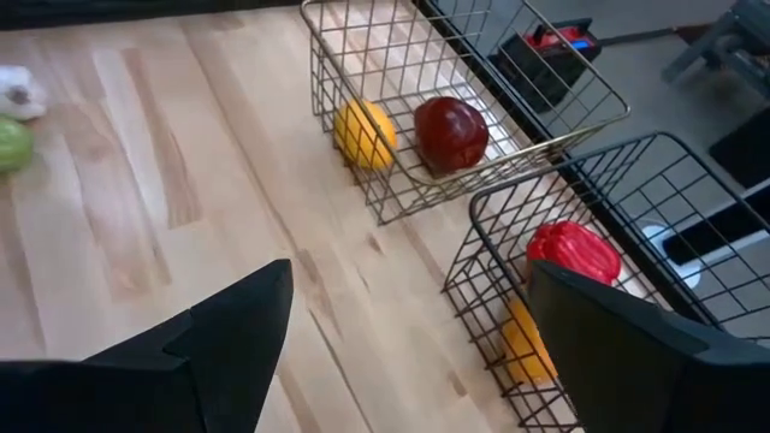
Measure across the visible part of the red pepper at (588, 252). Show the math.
Actual size ≈ 7.9 cm
Endpoints: (533, 236), (619, 262)
Size in pixels = √((619 − 533)² + (262 − 236)²) = 90 px
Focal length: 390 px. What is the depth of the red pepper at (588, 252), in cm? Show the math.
Depth = focal length × actual size / size in pixels = 390 × 7.9 / 90 = 34.2 cm
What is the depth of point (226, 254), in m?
0.338
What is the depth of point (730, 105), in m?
2.482
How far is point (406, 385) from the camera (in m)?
0.320
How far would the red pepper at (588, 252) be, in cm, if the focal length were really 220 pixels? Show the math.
Depth = focal length × actual size / size in pixels = 220 × 7.9 / 90 = 19.3 cm
